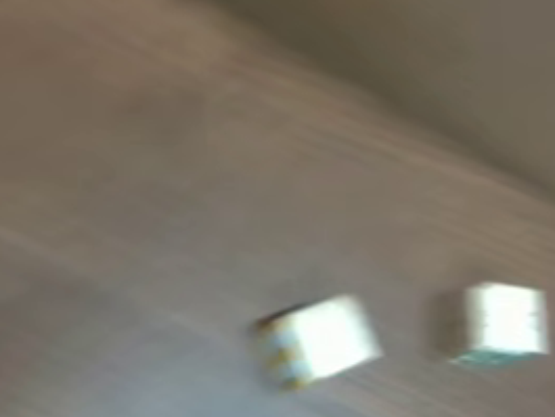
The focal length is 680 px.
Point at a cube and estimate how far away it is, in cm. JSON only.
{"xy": [317, 338], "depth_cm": 28.2}
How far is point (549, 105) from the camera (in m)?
0.331
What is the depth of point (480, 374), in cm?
33.4
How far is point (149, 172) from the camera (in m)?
0.320
